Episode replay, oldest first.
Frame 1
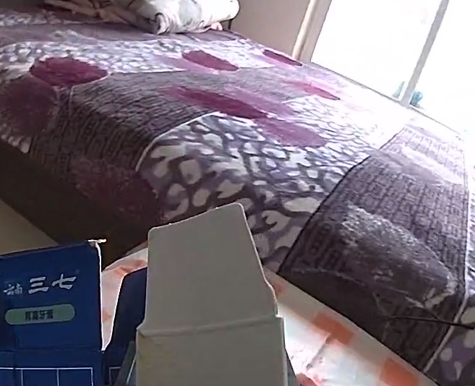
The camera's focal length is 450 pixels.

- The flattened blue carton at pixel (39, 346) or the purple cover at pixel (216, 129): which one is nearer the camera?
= flattened blue carton
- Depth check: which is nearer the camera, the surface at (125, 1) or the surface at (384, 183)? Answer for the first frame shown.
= surface at (384, 183)
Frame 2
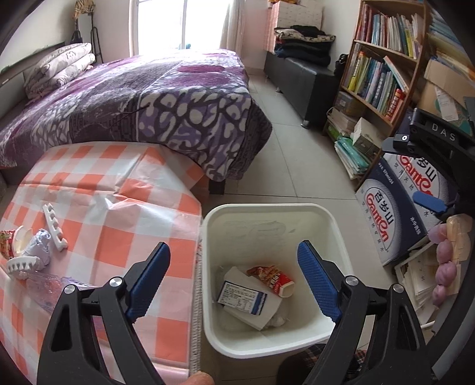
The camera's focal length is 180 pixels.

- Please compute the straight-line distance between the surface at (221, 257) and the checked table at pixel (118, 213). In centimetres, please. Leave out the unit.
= 24.3
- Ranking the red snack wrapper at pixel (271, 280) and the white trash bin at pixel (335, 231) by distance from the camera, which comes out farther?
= red snack wrapper
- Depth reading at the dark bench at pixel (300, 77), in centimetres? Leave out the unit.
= 96.5
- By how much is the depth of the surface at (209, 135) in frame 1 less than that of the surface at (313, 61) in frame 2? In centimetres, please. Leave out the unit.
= 37.5
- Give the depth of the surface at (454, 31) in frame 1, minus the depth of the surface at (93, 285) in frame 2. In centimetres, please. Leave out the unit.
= 207.4
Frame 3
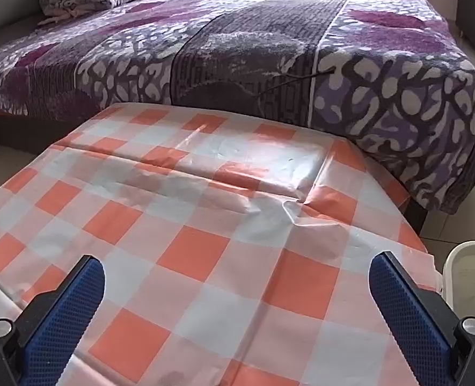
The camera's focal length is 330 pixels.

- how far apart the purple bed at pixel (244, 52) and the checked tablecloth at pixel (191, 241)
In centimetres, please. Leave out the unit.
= 34.5
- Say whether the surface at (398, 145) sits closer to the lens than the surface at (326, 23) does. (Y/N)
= Y
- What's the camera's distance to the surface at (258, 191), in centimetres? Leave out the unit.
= 36.4
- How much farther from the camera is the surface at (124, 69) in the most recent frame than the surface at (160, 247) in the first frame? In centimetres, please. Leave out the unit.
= 50.3
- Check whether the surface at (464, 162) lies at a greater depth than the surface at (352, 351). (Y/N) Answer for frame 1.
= Y
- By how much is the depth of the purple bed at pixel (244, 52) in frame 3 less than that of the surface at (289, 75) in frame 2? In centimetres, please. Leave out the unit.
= 64.0
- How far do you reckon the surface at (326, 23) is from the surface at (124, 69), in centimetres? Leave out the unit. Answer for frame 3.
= 43.0
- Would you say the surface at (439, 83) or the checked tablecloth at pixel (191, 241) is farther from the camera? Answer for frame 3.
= surface at (439, 83)
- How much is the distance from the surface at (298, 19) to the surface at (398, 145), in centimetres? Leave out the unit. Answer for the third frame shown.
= 36.8
